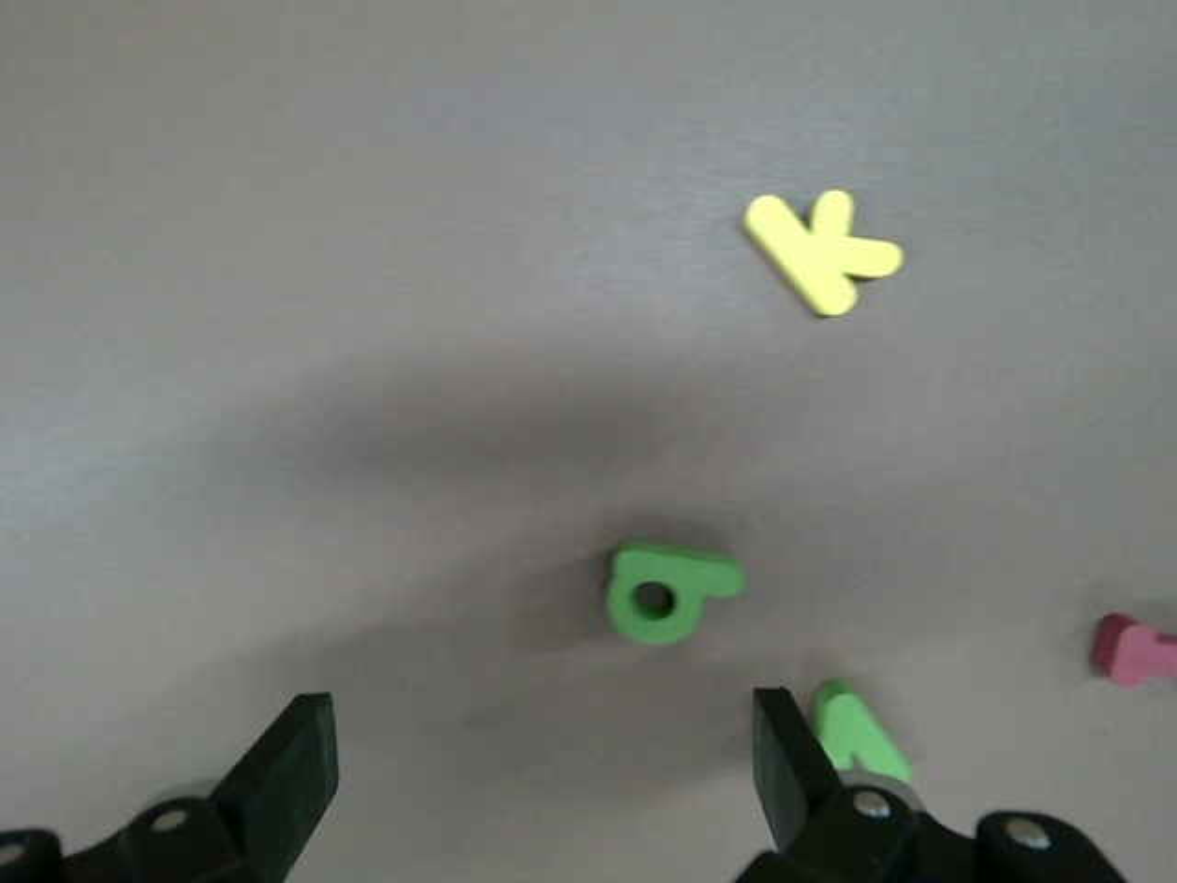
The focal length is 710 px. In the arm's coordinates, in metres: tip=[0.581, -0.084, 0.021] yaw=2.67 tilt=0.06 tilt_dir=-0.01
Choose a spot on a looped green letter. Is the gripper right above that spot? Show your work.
Looped green letter: pixel (666, 593)
Going straight down, the gripper lands at: (555, 655)
Offset right in the image ≈ 0.029 m
Offset up in the image ≈ 0.017 m
Image right, in the arm's axes = (cos(yaw), sin(yaw)) = (cos(2.67), sin(2.67)) = (-0.891, 0.454)
Image up, in the arm's axes = (-sin(yaw), cos(yaw)) = (-0.454, -0.891)
Move = offset right * image right + offset up * image up = 0.029 * (-0.891, 0.454) + 0.017 * (-0.454, -0.891) = (-0.034, -0.002) m
Goal = tip + move = (0.581, -0.084) + (-0.034, -0.002) = (0.547, -0.086) m
Length of the move = sqrt((-0.034)^2 + (-0.002)^2) = 0.034 m
Lined up (within 0.02 m)? 0.034 >= 0.02, so no
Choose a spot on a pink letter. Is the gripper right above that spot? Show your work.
Pink letter: pixel (1135, 648)
Going straight down, the gripper lands at: (555, 655)
Offset right in the image ≈ 0.146 m
Offset up in the image ≈ 0.005 m
Image right, in the arm's axes = (cos(yaw), sin(yaw)) = (cos(2.67), sin(2.67)) = (-0.891, 0.454)
Image up, in the arm's axes = (-sin(yaw), cos(yaw)) = (-0.454, -0.891)
Move = offset right * image right + offset up * image up = 0.146 * (-0.891, 0.454) + 0.005 * (-0.454, -0.891) = (-0.132, 0.062) m
Goal = tip + move = (0.581, -0.084) + (-0.132, 0.062) = (0.449, -0.022) m
Length of the move = sqrt((-0.132)^2 + 0.062^2) = 0.146 m
Lined up (within 0.02 m)? 0.146 >= 0.02, so no
